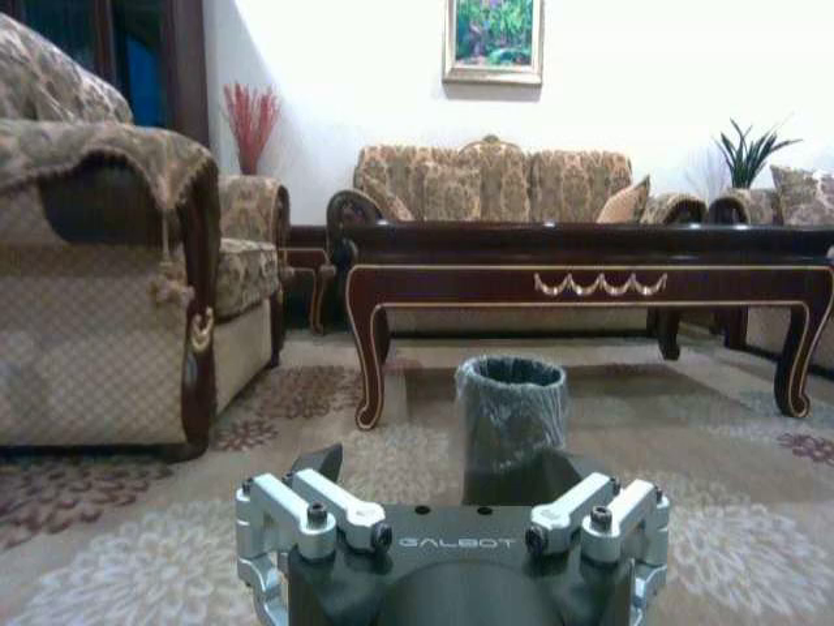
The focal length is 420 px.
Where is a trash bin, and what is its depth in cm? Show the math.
Pixel: (511, 397)
Opposite edges: (464, 432), (564, 427)
Size in pixels = sqrt((564 - 464)**2 + (432 - 427)**2) = 100 px
Actual size ~ 20.2 cm
Distance from the camera = focal length * actual size / size in pixels = 420 * 20.2 / 100 = 84.8 cm
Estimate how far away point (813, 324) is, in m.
1.411
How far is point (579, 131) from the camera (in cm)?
331.1
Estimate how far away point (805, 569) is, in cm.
80.7
